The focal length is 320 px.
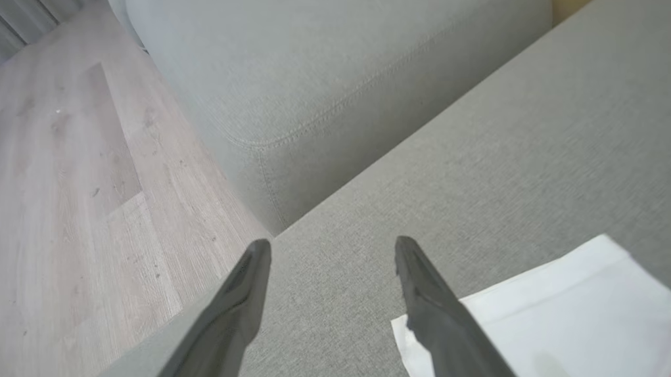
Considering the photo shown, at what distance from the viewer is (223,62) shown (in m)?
0.509

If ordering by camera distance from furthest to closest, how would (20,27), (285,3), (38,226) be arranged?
(20,27)
(38,226)
(285,3)

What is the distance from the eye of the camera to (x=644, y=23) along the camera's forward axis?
29.3 cm

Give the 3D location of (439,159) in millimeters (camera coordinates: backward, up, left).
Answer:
(-267, 24, -85)

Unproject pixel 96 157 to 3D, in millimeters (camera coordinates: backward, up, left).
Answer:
(-1156, 115, 872)

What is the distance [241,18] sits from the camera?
562mm

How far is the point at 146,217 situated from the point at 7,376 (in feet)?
1.656

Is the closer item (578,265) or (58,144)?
(578,265)

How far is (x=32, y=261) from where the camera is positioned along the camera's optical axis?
912 mm

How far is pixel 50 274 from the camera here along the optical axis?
0.859 meters

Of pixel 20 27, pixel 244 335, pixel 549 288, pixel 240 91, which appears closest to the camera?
pixel 244 335

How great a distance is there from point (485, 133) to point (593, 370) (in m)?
0.180

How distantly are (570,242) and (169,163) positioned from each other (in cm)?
105.8

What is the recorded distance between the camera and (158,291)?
2.349 ft

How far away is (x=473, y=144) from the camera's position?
0.263 m

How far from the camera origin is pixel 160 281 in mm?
734

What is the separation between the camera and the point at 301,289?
0.743 feet

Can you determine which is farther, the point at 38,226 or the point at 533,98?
the point at 38,226

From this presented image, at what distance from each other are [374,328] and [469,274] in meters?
0.066

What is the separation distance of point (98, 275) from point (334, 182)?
762 millimetres

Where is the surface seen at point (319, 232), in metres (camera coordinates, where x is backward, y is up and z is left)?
(-0.262, -0.036, 0.014)

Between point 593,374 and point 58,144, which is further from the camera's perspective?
point 58,144

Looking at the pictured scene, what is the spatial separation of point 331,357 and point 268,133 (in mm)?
292
